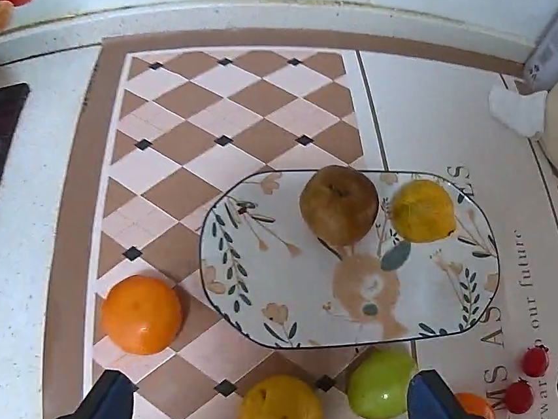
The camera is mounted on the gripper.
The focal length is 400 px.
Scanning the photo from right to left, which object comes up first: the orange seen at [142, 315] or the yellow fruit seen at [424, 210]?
the yellow fruit
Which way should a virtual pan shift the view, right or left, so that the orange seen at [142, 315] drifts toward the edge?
right
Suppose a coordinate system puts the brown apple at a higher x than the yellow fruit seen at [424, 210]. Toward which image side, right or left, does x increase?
left
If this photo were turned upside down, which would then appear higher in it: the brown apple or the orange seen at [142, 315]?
the orange
